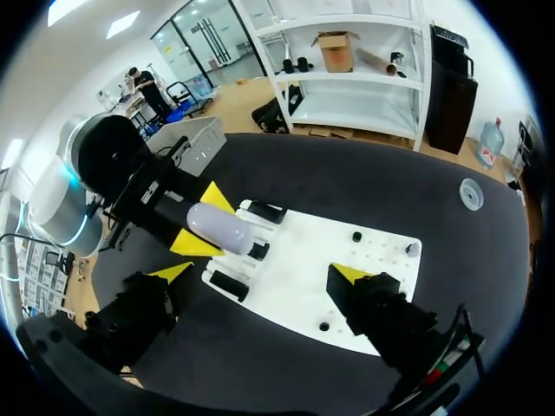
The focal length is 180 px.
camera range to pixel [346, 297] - 0.08m
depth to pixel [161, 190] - 0.17m
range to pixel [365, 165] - 0.28m
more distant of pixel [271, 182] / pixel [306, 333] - pixel [271, 182]
